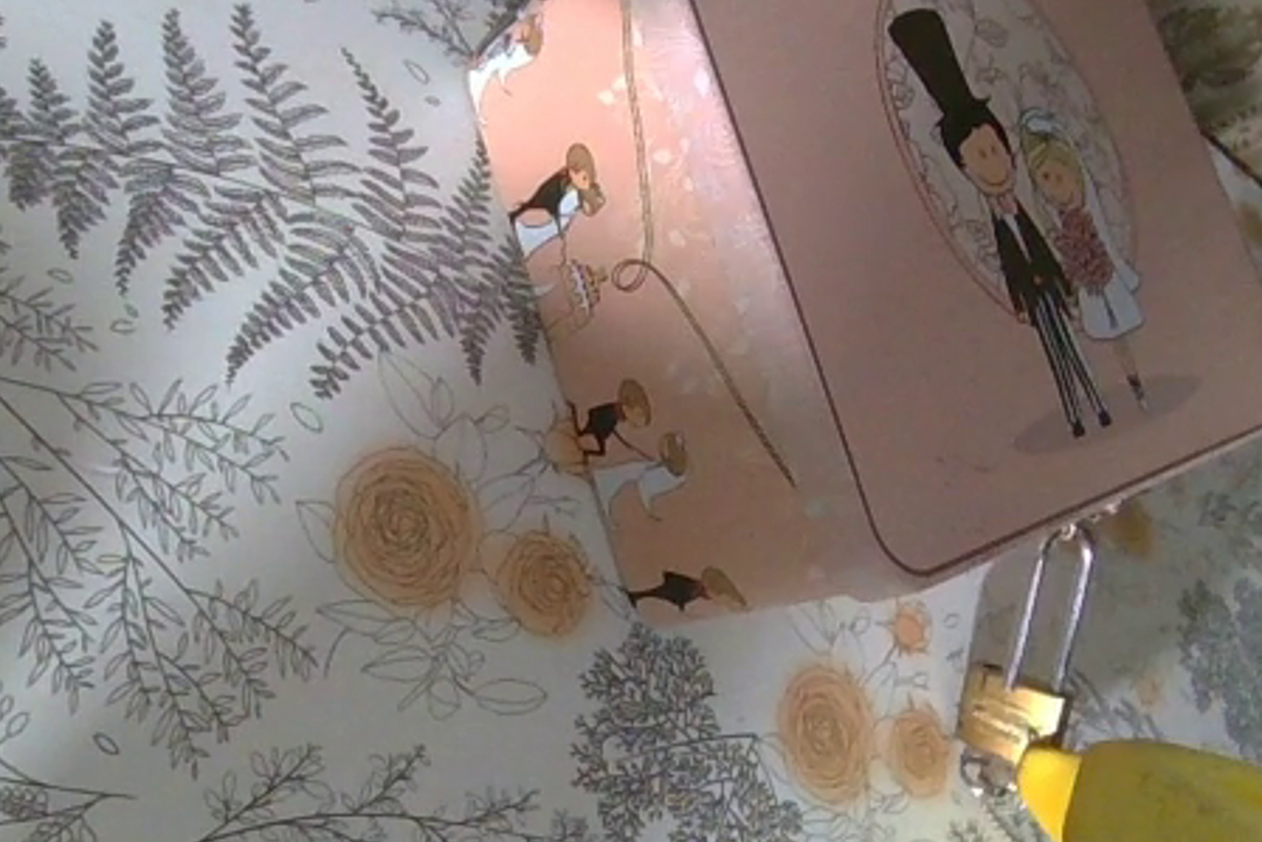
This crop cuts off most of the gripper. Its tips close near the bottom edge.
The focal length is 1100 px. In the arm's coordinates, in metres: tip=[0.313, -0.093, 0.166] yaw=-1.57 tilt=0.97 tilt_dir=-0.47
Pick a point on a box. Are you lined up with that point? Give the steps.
Box: pixel (908, 209)
Where the gripper would land if it went straight down: (87, 826)
Error right in the image ≈ 0.156 m
Error up in the image ≈ 0.141 m
Image right, in the arm's axes = (cos(yaw), sin(yaw)) = (cos(-1.57), sin(-1.57)) = (0.001, -1.000)
Image up, in the arm's axes = (-sin(yaw), cos(yaw)) = (1.000, 0.001)
Move = error right × image right + error up × image up = 0.156 × (0.001, -1.000) + 0.141 × (1.000, 0.001) = (0.141, -0.156) m
Goal = tip + move = (0.313, -0.093) + (0.141, -0.156) = (0.454, -0.249) m
Distance to move = √(0.141² + (-0.156)²) = 0.210 m
Lined up (within 0.02 m)? 0.210 ≥ 0.02, so no
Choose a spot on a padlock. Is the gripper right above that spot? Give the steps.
Padlock: pixel (1009, 702)
Where the gripper would land if it went straight down: (87, 826)
Error right in the image ≈ 0.269 m
Error up in the image ≈ 0.035 m
Image right, in the arm's axes = (cos(yaw), sin(yaw)) = (cos(-1.57), sin(-1.57)) = (0.001, -1.000)
Image up, in the arm's axes = (-sin(yaw), cos(yaw)) = (1.000, 0.001)
Move = error right × image right + error up × image up = 0.269 × (0.001, -1.000) + 0.035 × (1.000, 0.001) = (0.035, -0.269) m
Goal = tip + move = (0.313, -0.093) + (0.035, -0.269) = (0.348, -0.362) m
Distance to move = √(0.035² + (-0.269)²) = 0.271 m
Lined up (within 0.02 m)? 0.271 ≥ 0.02, so no
